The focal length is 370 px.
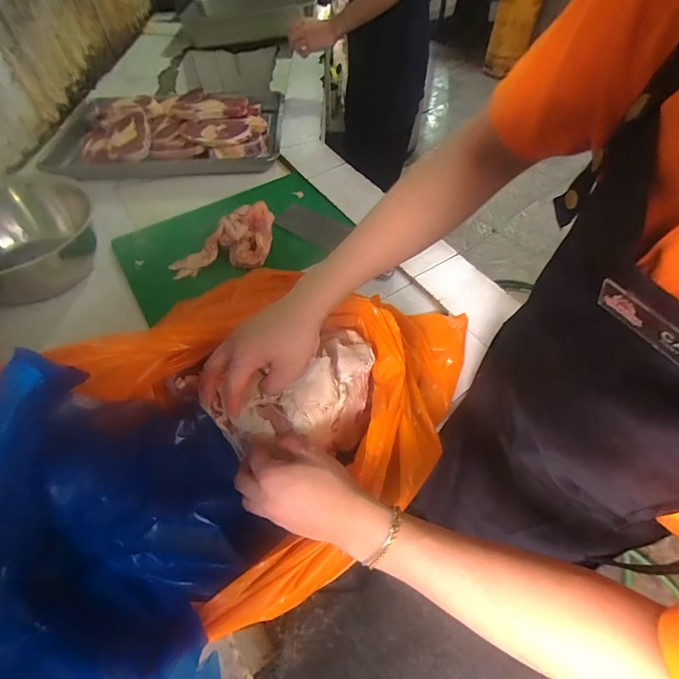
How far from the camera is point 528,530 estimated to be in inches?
18.50

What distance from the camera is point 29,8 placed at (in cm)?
108.7

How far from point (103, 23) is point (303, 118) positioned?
1143 mm

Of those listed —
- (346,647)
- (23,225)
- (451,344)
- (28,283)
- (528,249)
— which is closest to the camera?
(451,344)

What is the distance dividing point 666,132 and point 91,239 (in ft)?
2.832

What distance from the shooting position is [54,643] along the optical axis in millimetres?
298

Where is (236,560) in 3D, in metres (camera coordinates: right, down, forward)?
(-0.100, 0.217, 0.362)

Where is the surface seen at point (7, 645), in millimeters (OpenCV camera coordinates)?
(-254, 233, 282)

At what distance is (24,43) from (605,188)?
5.170ft

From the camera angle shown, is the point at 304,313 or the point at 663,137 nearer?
the point at 663,137

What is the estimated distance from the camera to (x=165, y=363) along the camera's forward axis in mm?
469

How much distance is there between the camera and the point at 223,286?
22.52 inches

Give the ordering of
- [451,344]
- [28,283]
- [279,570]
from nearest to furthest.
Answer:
[279,570]
[451,344]
[28,283]

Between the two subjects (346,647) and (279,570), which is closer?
(279,570)

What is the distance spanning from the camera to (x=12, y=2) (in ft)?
3.390

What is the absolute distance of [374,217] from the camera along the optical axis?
14.74 inches

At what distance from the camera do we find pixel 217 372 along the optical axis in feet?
1.260

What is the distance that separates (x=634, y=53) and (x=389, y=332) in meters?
0.333

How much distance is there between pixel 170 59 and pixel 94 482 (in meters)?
1.859

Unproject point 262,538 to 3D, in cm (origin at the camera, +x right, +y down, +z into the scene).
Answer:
(-8.0, 20.6, 38.2)

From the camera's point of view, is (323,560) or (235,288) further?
(235,288)

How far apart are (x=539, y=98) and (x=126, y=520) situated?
53.4 cm

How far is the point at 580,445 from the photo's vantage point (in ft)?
0.871
